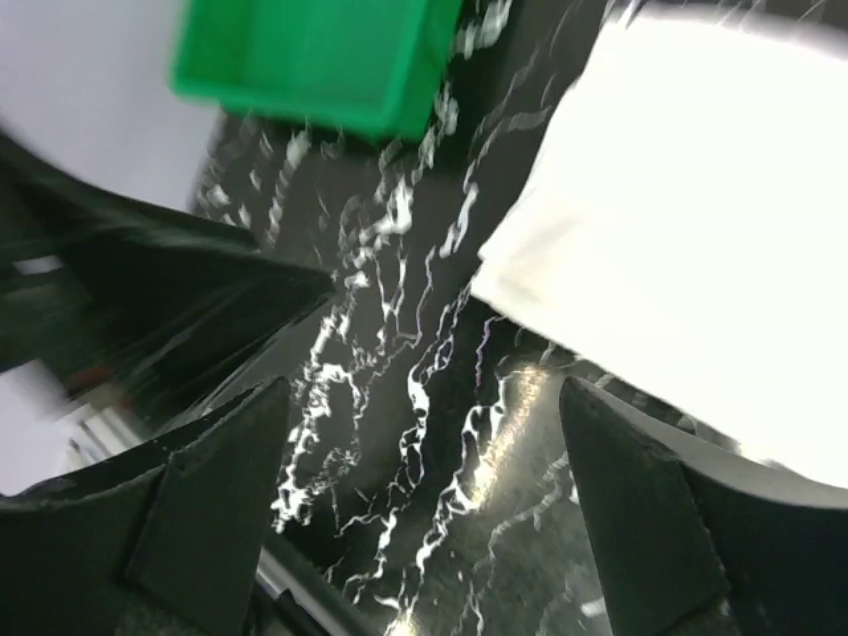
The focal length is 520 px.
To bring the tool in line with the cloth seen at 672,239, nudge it right.
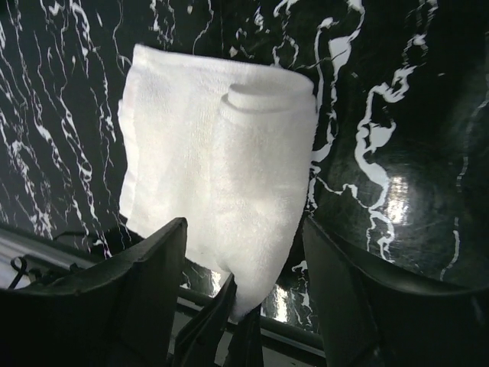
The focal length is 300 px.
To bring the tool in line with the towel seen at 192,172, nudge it left.
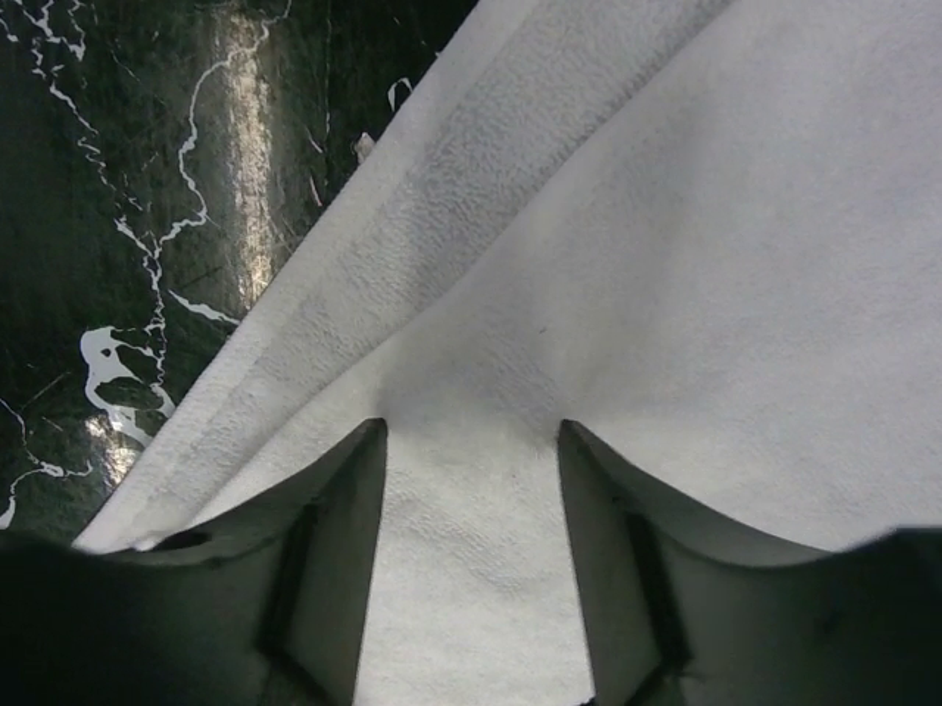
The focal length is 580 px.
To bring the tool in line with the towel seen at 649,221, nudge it right.
